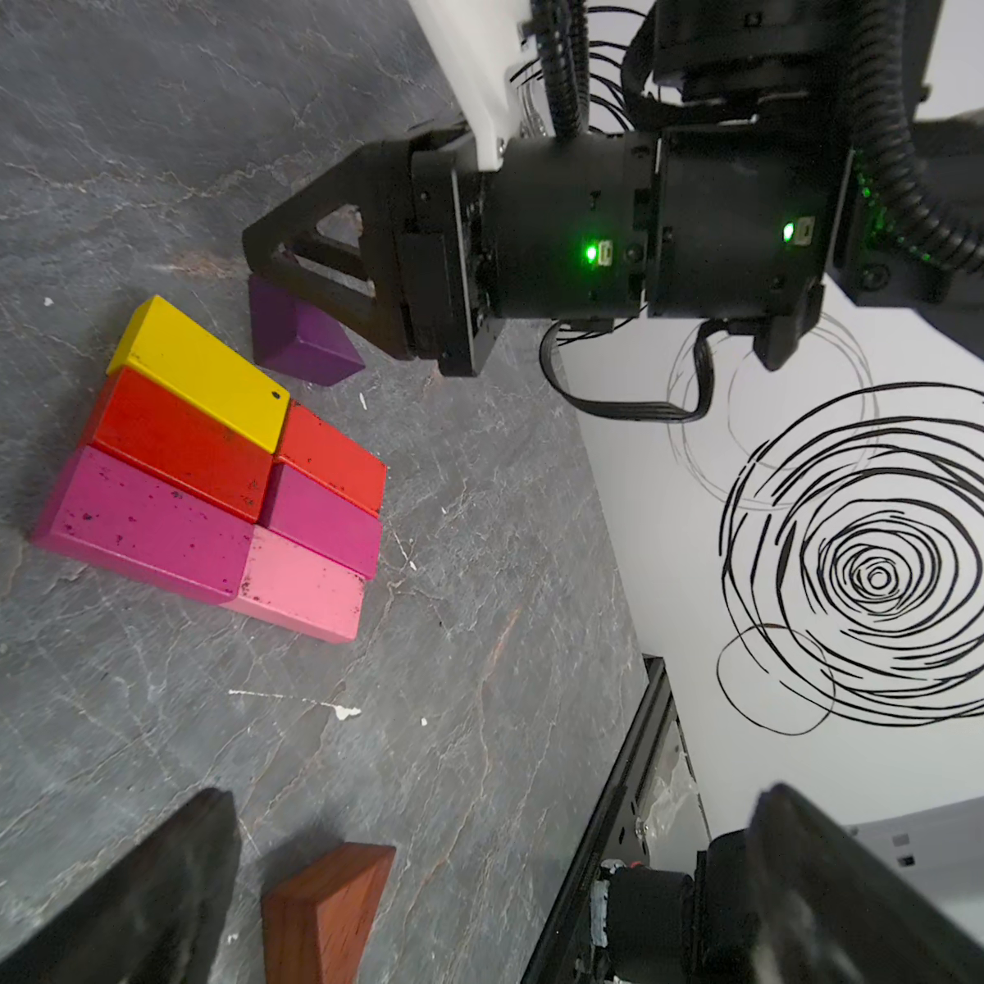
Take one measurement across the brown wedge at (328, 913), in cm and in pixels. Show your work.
True size ≈ 4.0 cm
Opposite edges: (262, 913), (376, 913)
Size in the image = 376 - 262 = 114 px
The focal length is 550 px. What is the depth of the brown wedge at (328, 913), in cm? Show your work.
Distance from the camera = focal length * true size / size in the image = 550 * 4.0 / 114 = 19.3 cm
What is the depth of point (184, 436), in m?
0.195
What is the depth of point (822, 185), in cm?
15.9
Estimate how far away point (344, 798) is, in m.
0.239
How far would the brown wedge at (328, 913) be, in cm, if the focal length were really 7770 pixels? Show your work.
Distance from the camera = focal length * true size / size in the image = 7770 * 4.0 / 114 = 272.6 cm
